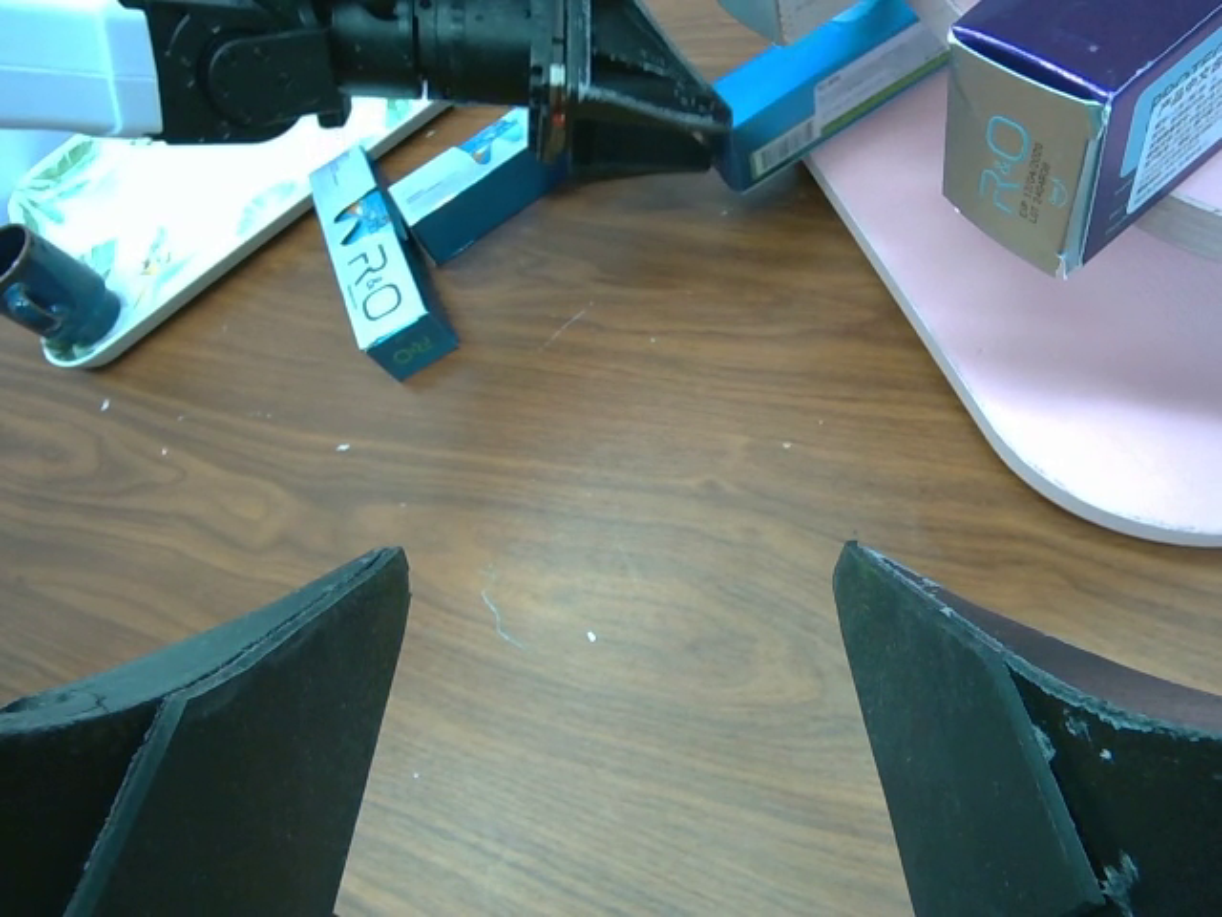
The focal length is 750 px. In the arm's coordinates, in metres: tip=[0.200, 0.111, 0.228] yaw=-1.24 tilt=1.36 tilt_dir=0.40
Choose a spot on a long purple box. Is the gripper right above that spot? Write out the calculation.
Long purple box: pixel (1083, 109)
Going straight down, the gripper lands at: (765, 724)
Gap right in the image ≈ 0.099 m
Gap up in the image ≈ 0.076 m
Image right, in the arm's axes = (cos(yaw), sin(yaw)) = (cos(-1.24), sin(-1.24)) = (0.325, -0.946)
Image up, in the arm's axes = (-sin(yaw), cos(yaw)) = (0.946, 0.325)
Move = gap right × image right + gap up × image up = 0.099 × (0.325, -0.946) + 0.076 × (0.946, 0.325) = (0.104, -0.069) m
Goal = tip + move = (0.200, 0.111) + (0.104, -0.069) = (0.304, 0.042) m
Length of the move = √(0.104² + (-0.069)²) = 0.125 m
Lined up (within 0.02 m)? 0.125 ≥ 0.02, so no
